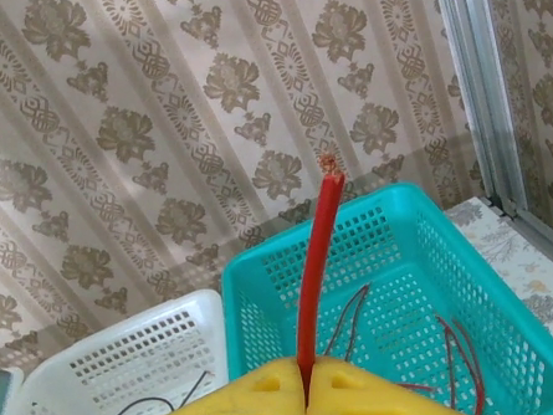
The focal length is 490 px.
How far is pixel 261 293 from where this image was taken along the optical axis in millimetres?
618

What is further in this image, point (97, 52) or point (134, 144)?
point (134, 144)

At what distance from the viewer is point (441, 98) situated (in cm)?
62.7

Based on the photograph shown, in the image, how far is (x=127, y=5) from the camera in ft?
1.704

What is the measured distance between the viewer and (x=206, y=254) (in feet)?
2.225

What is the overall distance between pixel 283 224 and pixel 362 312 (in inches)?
6.45

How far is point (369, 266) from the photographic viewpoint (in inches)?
24.87

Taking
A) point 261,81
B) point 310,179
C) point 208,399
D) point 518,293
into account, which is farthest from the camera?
point 310,179

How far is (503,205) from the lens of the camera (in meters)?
0.671

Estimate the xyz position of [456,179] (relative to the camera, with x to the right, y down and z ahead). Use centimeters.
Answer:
(26.1, -4.0, 68.9)

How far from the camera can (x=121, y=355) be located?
613mm

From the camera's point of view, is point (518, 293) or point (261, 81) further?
point (261, 81)

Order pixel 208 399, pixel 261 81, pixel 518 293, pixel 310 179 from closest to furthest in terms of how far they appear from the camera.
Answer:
pixel 208 399
pixel 518 293
pixel 261 81
pixel 310 179

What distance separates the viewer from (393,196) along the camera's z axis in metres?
0.596

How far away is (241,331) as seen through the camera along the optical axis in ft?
1.725

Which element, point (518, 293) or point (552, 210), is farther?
point (552, 210)

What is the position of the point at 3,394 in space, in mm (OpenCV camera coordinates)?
(-202, 138, 367)

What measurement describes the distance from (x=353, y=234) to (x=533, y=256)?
0.214m

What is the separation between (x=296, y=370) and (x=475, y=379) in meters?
0.443

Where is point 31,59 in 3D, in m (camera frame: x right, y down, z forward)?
(-0.263, -0.160, 0.529)

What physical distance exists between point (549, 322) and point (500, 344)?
0.314 feet

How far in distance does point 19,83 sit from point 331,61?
0.353 meters

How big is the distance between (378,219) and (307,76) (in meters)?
0.198
